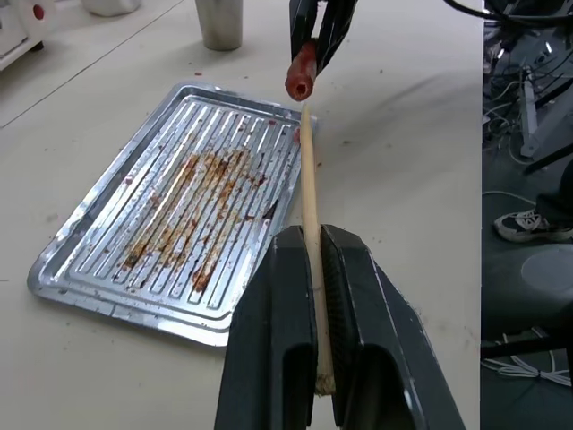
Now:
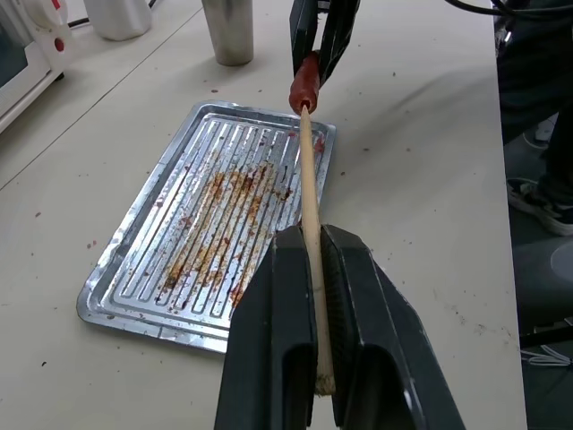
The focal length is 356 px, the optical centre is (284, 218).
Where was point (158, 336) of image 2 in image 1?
[111, 314]
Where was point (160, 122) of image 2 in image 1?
[139, 100]
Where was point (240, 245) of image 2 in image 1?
[207, 228]
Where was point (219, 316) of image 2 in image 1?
[178, 298]
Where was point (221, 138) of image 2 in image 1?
[200, 120]
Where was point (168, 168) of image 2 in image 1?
[141, 146]
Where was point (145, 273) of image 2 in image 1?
[105, 250]
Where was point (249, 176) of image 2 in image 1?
[224, 159]
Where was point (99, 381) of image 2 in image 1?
[44, 358]
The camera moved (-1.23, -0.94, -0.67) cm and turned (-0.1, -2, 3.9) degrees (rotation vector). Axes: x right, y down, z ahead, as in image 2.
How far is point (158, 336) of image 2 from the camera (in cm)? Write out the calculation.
Same point in image 1: (111, 314)
Lens distortion: small
Without the rotation = (111, 314) rotated by (0.1, 2, -3.9) degrees = (133, 323)
Shift in x = 133 - 158 = -25 px
Pixels from centre = 133 - 284 = -151 px
Depth = (focal length × move right - pixels from centre × move ahead) / shift = (356 × (-1.23) - (-151) × (-0.67)) / (-25) = (-437.88 - 101.17) / (-25) = -539.05 / (-25) = 21.6 cm
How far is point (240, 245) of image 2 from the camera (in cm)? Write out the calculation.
Same point in image 1: (207, 228)
Lens distortion: small
Without the rotation = (207, 228) rotated by (0.1, 2, -3.9) degrees = (221, 232)
Shift in x = 221 - 240 = -19 px
Pixels from centre = 221 - 284 = -63 px
Depth = (focal length × move right - pixels from centre × move ahead) / shift = (356 × (-1.23) - (-63) × (-0.67)) / (-19) = (-437.88 - 42.21) / (-19) = -480.09 / (-19) = 25.3 cm
